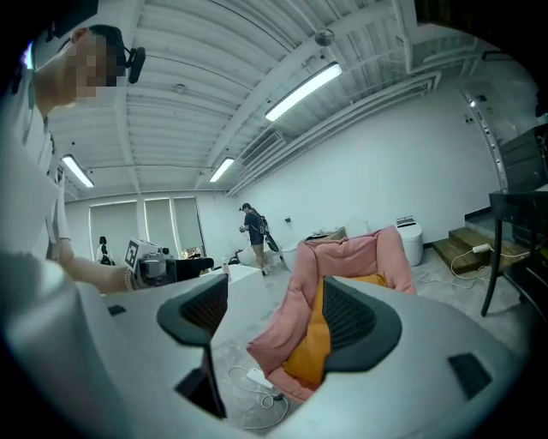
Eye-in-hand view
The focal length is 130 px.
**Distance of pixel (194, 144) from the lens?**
Approximately 2.17 metres.

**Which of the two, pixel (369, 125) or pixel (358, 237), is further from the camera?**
My answer is pixel (369, 125).

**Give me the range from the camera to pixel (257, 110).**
About 1.81 metres.

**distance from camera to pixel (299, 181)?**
Looks like 3.07 metres.

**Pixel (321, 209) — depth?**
About 2.75 metres from the camera.

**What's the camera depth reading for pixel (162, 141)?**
The depth is 1.72 metres.

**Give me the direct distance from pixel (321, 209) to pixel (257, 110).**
They're about 2.30 metres apart.

